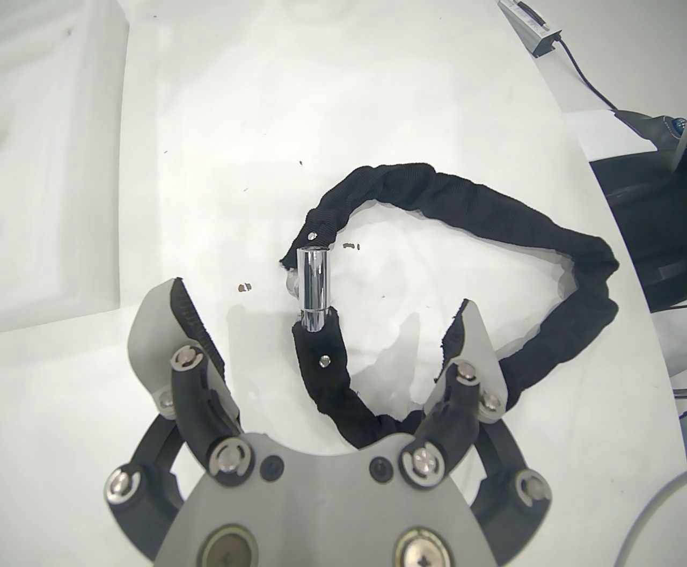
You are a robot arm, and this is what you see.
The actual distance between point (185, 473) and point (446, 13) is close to 43.6 cm.
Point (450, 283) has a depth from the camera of 17.7 cm.
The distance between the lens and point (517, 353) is 15.6 cm.
